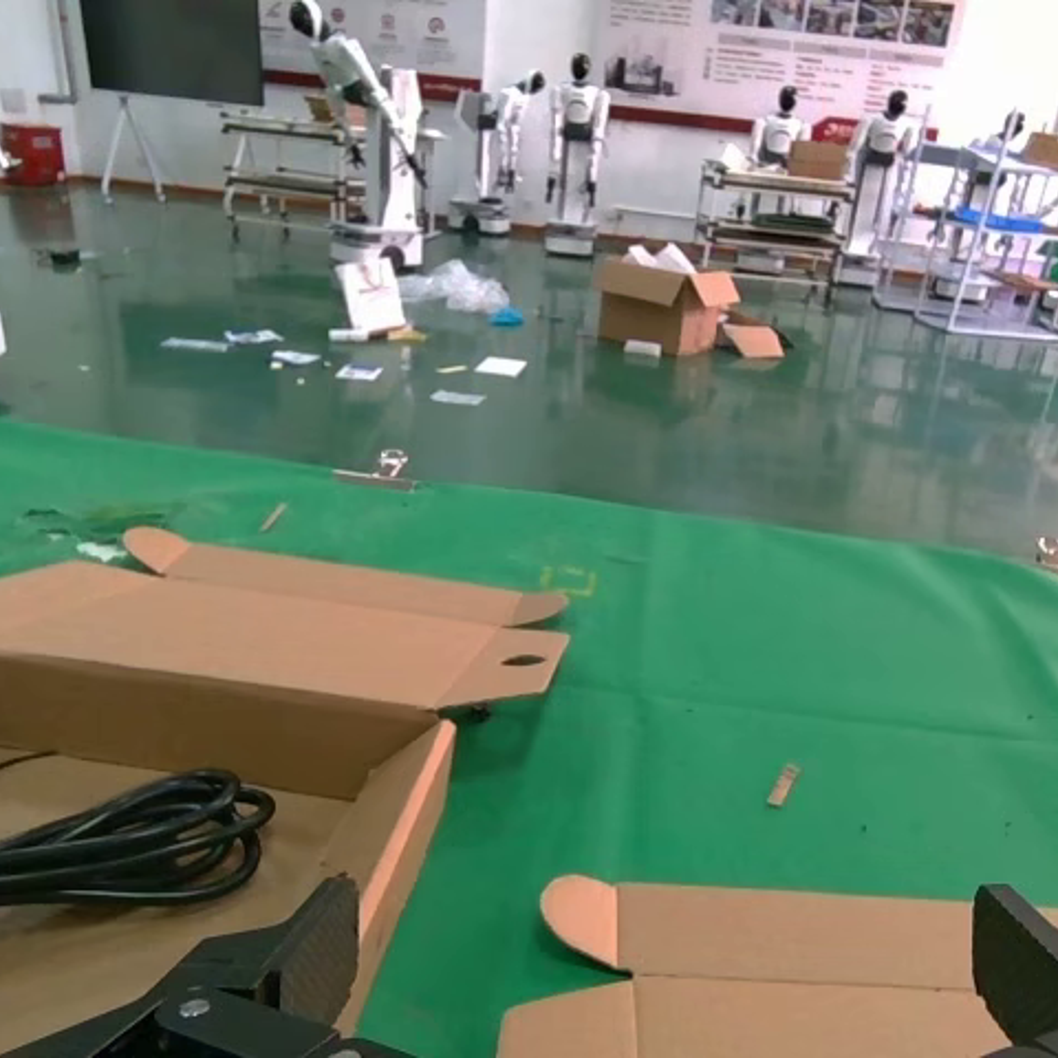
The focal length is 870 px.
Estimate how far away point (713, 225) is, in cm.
570.4
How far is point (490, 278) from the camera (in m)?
5.21
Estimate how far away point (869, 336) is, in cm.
487.8
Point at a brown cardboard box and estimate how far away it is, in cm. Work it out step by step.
Position in the image: (671, 309)
Endpoints: (603, 302), (719, 317)
Apparent size = √((719 − 603)² + (317 − 302)²) = 117 px
Physical size ≈ 57.1 cm
Depth = focal length × physical size / apparent size = 870 × 57.1 / 117 = 424.6 cm
